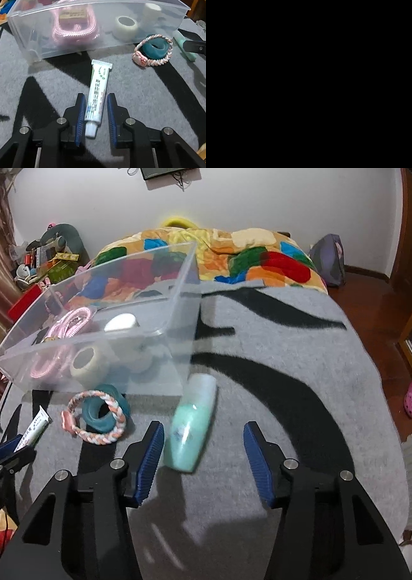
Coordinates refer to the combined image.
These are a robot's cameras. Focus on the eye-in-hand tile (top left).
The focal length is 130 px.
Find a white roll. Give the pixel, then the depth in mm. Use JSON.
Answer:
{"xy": [152, 8], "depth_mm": 129}

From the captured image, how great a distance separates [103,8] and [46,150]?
131 millimetres

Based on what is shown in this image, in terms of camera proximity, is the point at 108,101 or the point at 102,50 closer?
the point at 108,101

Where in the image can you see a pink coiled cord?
[75, 26]

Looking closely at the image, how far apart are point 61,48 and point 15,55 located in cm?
7.6

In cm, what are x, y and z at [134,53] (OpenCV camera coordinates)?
(4.1, -3.9, 15.4)

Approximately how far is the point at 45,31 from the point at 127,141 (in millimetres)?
125

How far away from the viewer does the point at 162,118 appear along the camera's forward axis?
4.91 inches

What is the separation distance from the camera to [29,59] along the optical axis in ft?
0.45

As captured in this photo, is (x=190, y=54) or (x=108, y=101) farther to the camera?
(x=190, y=54)

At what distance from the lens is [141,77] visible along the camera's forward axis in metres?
0.15

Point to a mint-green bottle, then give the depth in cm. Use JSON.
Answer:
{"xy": [189, 55], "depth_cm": 17.3}

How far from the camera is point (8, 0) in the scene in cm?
39.3

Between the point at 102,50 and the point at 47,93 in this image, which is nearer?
the point at 47,93

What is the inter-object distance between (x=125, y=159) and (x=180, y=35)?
0.22m

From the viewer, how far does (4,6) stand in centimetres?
39.8

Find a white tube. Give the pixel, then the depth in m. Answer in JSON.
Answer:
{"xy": [96, 97], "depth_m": 0.123}

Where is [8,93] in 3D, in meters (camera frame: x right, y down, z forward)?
(-0.112, 0.016, 0.118)

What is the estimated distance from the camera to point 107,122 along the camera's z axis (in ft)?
0.39

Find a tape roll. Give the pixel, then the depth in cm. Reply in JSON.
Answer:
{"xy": [126, 26], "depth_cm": 14.5}

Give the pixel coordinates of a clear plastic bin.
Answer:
[97,30]

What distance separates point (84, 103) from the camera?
0.362 ft

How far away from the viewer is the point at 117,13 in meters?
0.12
